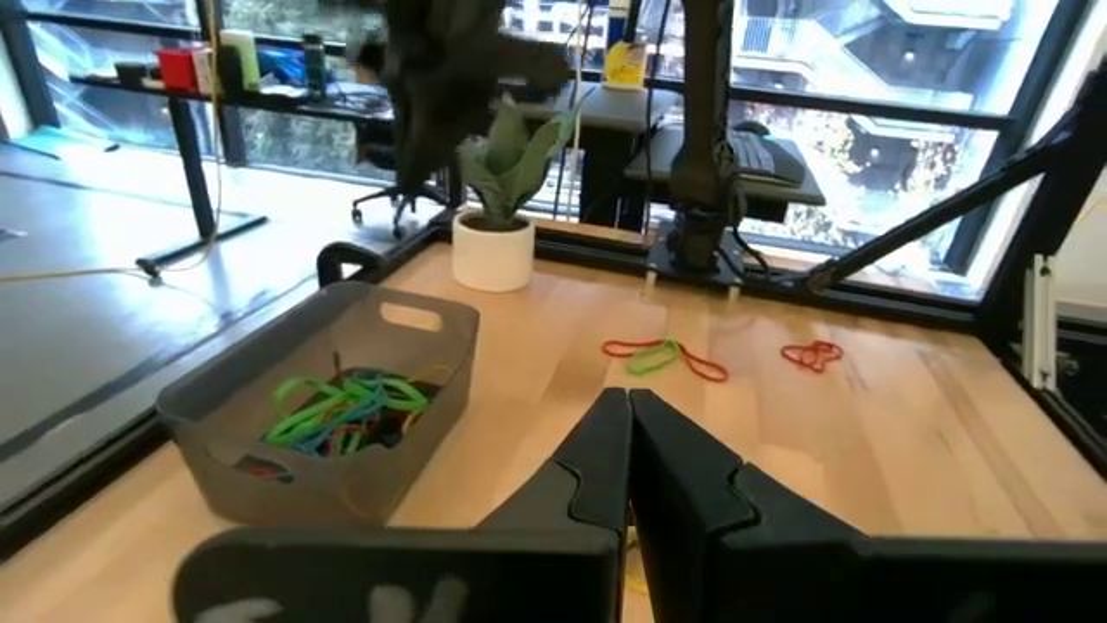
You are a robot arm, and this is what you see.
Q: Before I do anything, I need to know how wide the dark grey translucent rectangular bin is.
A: 216 mm
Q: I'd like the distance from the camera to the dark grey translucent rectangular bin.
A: 492 mm
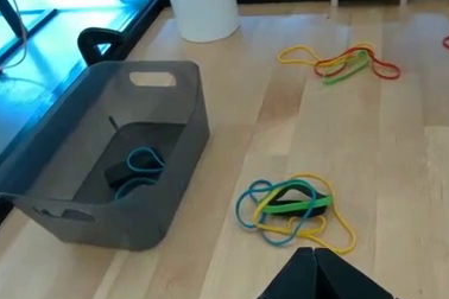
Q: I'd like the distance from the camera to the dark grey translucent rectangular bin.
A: 466 mm
